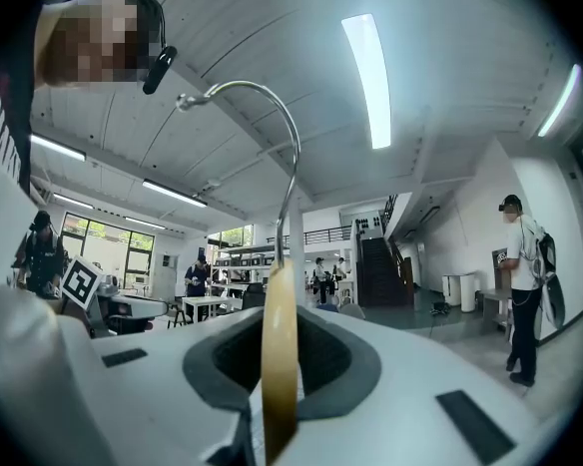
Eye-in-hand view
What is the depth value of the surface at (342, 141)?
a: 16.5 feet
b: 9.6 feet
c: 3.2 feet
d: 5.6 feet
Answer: d: 5.6 feet
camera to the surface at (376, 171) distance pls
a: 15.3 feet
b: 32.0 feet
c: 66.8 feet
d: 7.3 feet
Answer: d: 7.3 feet
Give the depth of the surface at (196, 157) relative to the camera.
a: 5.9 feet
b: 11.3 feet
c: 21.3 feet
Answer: a: 5.9 feet
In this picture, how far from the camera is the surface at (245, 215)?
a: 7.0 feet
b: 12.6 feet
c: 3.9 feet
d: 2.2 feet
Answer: b: 12.6 feet
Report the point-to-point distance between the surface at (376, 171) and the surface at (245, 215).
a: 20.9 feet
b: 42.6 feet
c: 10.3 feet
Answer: c: 10.3 feet
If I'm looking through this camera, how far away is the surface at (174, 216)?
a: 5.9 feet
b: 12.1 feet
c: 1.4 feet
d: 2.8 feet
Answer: b: 12.1 feet
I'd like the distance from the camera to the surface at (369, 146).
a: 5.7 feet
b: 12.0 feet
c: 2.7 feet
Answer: a: 5.7 feet
